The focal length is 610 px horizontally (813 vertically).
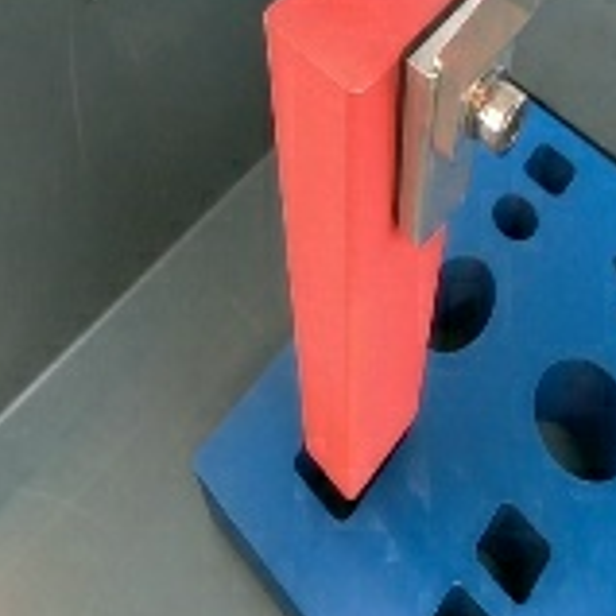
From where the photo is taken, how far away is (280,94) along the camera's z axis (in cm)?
12.1

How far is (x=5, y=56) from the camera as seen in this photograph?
0.26 m

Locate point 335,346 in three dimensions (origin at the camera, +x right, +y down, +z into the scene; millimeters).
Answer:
(7, 8, 160)

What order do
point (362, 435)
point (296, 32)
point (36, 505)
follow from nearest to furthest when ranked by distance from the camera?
point (296, 32) → point (362, 435) → point (36, 505)

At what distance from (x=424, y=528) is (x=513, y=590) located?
0.215ft

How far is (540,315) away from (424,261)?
0.14 metres

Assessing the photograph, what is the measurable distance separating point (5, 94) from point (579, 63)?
1.068 ft

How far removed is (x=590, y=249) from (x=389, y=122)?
21.0 centimetres

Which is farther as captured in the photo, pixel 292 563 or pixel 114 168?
pixel 114 168

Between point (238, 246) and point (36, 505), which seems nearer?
point (36, 505)

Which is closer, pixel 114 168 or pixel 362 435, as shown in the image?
pixel 362 435

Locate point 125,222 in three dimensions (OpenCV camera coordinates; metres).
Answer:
(-0.097, -0.035, 0.329)

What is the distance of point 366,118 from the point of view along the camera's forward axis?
109 mm

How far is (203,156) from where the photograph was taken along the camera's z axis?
1.152 ft

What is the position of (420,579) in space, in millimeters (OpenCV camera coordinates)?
(42, 77, 227)

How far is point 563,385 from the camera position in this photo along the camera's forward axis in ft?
0.91

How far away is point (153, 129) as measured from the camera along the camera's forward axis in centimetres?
32.1

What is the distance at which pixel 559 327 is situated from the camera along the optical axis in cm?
26.9

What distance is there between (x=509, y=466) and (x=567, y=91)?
8.74 inches

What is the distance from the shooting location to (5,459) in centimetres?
30.5

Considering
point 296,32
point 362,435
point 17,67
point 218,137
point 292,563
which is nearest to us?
point 296,32

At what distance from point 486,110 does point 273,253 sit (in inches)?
10.00

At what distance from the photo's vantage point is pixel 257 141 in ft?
1.23
